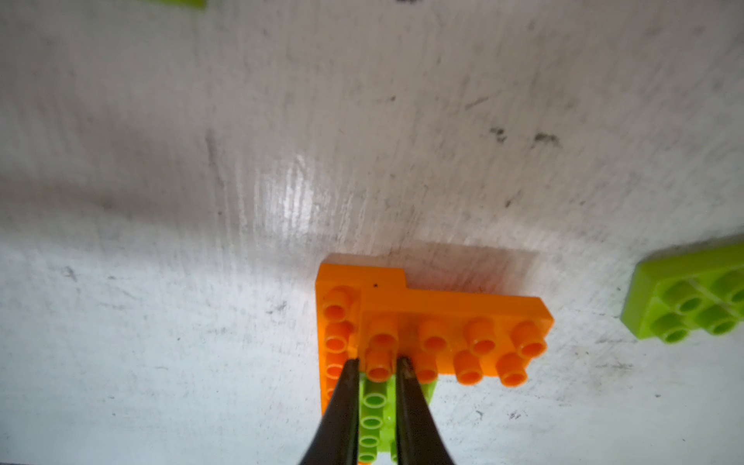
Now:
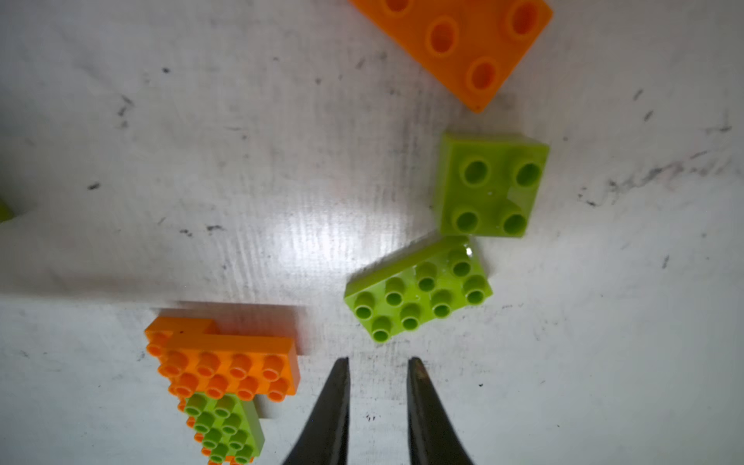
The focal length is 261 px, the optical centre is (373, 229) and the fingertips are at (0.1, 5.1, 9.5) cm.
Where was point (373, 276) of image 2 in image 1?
[697, 259]
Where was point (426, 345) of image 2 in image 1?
[648, 349]
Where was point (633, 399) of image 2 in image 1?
out of view
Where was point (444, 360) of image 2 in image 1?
[650, 366]
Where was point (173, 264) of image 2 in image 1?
[436, 180]
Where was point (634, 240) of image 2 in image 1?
out of view
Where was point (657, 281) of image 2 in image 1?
out of view
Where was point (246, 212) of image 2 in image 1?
[613, 126]
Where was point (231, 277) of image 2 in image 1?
[504, 220]
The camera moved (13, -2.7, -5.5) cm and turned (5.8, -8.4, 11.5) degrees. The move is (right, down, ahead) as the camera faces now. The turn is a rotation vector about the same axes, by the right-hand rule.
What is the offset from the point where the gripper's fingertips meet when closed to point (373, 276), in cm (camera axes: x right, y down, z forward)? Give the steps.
Same point in image 1: (697, 259)
Lens distortion: small
Corrected for the turn = (697, 259) rotated by (-5.8, 8.4, -11.5) degrees = (821, 210)
Shift in x = 821 − 373 = 448 px
Pixels from centre = 821 − 373 = 448 px
Depth = (focal length × move right − pixels from centre × move ahead) / shift = (261 × 13 − 448 × (-5.5)) / 448 = (3393 − (-2464)) / 448 = 5857 / 448 = 13.1 cm
Right of the camera ≈ 0.0 cm
Down from the camera ≈ 2.2 cm
From the fingertips = (right, down, depth) − fingertips = (0.0, 2.2, 13.1) − (0.1, 5.1, 9.5) = (-0.1, -2.9, 3.6) cm
Between the fingers? no
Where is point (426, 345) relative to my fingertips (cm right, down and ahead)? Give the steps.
Same point in image 1: (648, 349)
Lens distortion: small
Corrected for the turn = (648, 349) rotated by (-5.8, 8.4, -11.5) degrees = (791, 334)
Shift in x = 791 − 426 = 365 px
Pixels from centre = 791 − 373 = 418 px
Depth = (focal length × move right − pixels from centre × move ahead) / shift = (261 × 13 − 418 × (-5.5)) / 365 = (3393 − (-2299)) / 365 = 5692 / 365 = 15.6 cm
Right of the camera ≈ 3.1 cm
Down from the camera ≈ 6.5 cm
From the fingertips = (right, down, depth) − fingertips = (3.1, 6.5, 15.6) − (0.1, 5.1, 9.5) = (3.0, 1.4, 6.1) cm
Between the fingers? no
